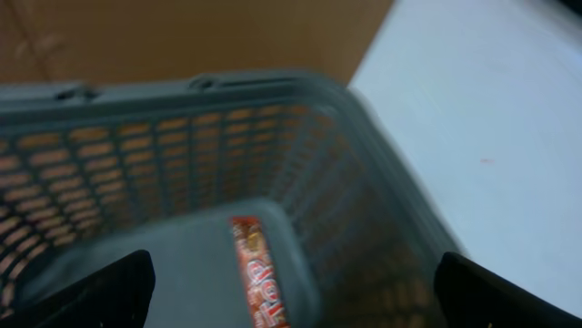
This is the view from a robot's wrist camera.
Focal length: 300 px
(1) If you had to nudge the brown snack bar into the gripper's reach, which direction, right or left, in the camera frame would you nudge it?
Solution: right
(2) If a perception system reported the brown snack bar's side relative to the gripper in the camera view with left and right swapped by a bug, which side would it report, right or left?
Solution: right
